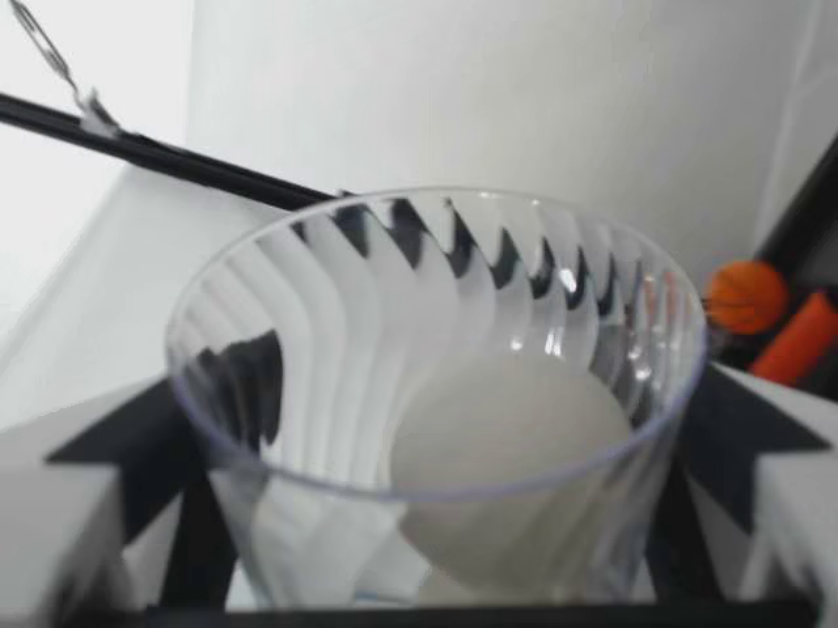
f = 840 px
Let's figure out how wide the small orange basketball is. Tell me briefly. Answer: Probably around 6.7 cm.
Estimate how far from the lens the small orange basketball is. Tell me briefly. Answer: 71.8 cm or so.
